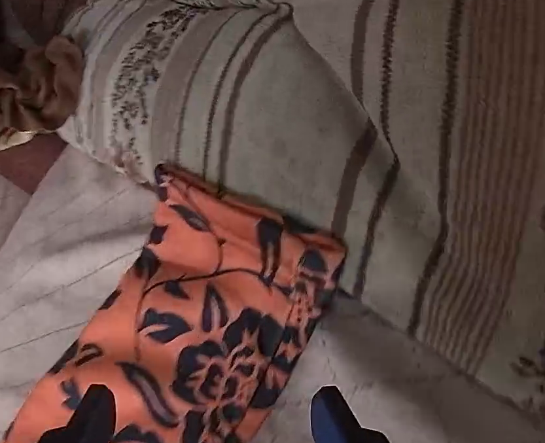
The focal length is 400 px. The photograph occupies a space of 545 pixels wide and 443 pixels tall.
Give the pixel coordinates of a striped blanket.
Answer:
(333,84)

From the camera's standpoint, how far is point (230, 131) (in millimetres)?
185

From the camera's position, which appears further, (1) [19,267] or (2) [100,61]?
(1) [19,267]

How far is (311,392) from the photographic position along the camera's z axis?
15.8 cm

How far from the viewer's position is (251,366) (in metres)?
0.17

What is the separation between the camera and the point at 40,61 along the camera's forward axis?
0.871 ft

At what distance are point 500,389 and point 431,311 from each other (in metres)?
0.04

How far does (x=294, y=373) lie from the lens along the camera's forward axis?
166 mm

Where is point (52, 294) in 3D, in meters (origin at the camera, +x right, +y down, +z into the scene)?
(-0.176, 0.055, 0.285)

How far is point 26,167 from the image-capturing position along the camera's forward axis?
371mm

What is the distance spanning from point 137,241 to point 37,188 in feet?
0.69

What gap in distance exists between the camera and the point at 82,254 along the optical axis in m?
0.29

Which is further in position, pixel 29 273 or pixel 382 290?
pixel 29 273

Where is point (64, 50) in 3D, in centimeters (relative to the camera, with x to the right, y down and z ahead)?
(-15.6, -14.2, 26.8)

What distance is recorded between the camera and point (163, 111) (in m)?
0.21

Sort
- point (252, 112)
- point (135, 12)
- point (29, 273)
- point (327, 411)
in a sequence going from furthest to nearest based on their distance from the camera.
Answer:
point (29, 273) → point (135, 12) → point (252, 112) → point (327, 411)

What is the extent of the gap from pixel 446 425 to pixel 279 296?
9.2cm

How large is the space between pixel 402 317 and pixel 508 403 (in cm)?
5.6
